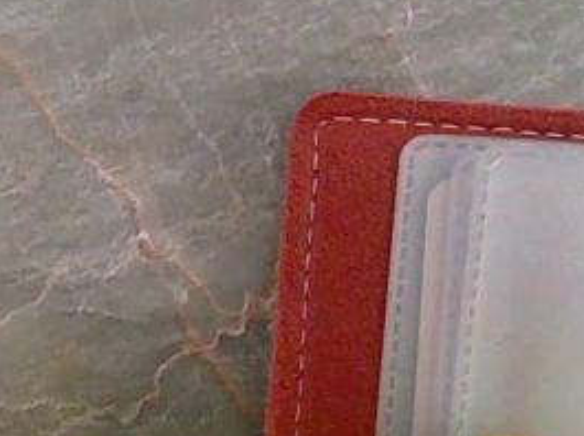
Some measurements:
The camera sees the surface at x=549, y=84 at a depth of 10.7 cm.
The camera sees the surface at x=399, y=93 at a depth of 10.7 cm.
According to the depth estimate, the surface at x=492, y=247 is 10.2 cm from the camera.
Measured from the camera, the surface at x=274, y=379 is 10.6 cm away.
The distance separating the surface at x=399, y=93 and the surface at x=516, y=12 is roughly 1.7 cm.
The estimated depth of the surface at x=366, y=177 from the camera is 10.3 cm.
